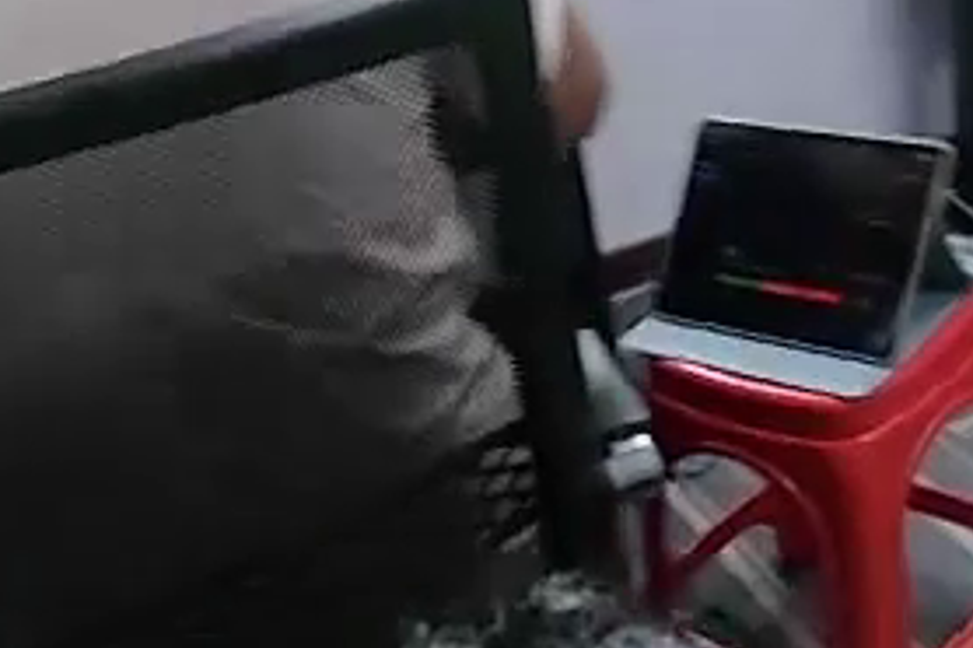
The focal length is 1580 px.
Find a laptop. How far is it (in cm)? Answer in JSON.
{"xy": [803, 257], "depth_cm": 137.5}
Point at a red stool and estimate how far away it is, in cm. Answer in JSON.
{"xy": [852, 481], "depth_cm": 132.8}
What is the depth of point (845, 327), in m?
1.355
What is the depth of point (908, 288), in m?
1.331
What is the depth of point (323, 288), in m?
0.721
